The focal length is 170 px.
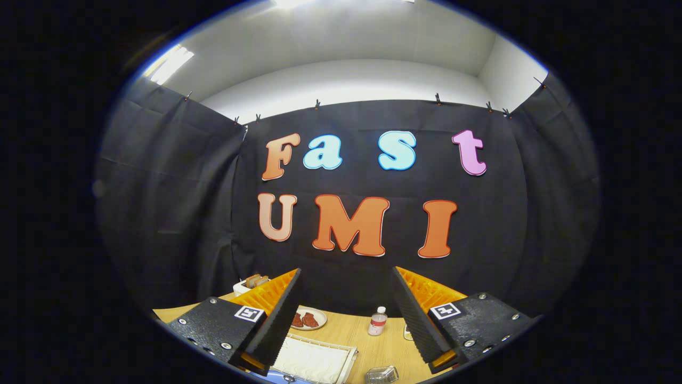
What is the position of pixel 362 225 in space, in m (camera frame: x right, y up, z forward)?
(0.067, -0.130, 0.743)

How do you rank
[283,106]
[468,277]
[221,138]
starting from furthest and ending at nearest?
[283,106] > [221,138] > [468,277]

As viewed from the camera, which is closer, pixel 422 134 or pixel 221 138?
pixel 422 134

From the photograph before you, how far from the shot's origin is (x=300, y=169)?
893 millimetres

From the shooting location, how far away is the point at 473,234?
60.5 cm

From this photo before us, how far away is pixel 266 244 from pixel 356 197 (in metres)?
0.598

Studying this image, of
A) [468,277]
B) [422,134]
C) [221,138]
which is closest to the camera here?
[468,277]

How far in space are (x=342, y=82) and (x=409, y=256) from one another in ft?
4.382

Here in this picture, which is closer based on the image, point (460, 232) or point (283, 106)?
point (460, 232)

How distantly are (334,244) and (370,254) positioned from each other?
0.169 m

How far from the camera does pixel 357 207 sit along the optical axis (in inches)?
30.11

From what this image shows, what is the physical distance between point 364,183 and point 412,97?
723 mm

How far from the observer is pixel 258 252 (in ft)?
2.965

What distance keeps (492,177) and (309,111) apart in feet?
3.726

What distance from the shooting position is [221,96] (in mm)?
1440

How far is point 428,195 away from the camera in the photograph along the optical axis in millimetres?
692

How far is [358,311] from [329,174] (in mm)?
786

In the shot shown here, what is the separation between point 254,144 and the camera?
1.035 m

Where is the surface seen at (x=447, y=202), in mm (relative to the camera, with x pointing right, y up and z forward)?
(436, -17, 663)

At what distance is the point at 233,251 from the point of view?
0.900 metres

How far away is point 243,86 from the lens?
4.443ft

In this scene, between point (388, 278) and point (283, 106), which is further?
point (283, 106)

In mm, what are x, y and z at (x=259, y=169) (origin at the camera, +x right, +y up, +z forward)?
(-546, 213, 984)
